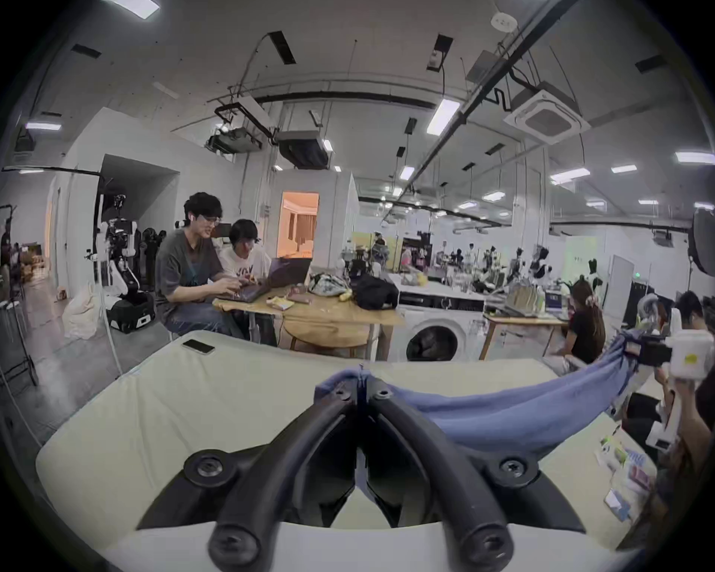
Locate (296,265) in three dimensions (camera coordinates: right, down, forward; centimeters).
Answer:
(-37.8, -12.9, 129.7)

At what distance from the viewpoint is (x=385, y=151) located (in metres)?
7.211

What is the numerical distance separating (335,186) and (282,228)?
194.9 cm

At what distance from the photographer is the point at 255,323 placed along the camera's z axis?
1.257m

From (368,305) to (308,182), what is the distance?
5519 mm

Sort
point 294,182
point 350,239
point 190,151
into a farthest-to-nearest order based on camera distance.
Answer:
point 350,239 > point 294,182 > point 190,151

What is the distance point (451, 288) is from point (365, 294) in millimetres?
586

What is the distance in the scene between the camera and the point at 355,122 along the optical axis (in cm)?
559.0

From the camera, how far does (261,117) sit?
9.695 ft

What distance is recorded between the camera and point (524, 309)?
3.904 feet

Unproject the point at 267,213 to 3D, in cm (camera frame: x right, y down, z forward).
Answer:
(-255.2, -206.9, 551.6)

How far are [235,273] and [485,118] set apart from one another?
6.829m

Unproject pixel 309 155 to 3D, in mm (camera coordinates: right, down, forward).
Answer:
(-1197, -3252, 4589)

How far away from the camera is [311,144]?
4.155 m

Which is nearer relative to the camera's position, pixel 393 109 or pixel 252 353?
pixel 252 353

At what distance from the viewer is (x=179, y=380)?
1.711 ft

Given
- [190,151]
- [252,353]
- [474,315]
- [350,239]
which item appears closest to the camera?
[252,353]

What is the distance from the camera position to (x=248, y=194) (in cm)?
496.0

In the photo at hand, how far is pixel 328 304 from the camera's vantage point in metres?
1.134

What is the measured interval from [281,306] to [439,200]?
28.149 ft

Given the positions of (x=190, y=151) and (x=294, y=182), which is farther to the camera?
(x=294, y=182)

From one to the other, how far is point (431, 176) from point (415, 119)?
2988 millimetres

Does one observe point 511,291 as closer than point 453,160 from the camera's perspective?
Yes
